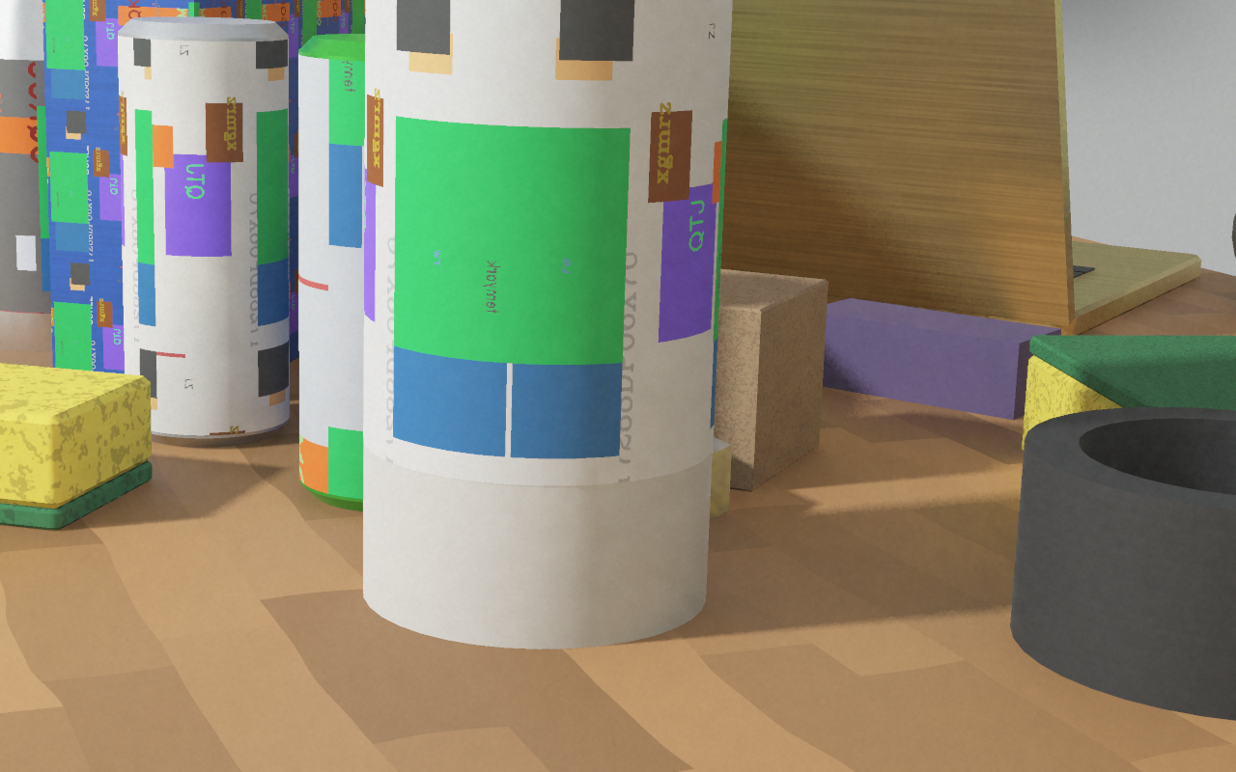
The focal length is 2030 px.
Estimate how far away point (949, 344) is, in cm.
73.6
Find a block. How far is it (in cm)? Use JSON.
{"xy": [929, 356], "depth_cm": 74.2}
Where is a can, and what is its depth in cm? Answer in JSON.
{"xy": [206, 225], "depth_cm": 63.3}
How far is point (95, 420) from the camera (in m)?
0.57
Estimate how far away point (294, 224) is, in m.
0.77
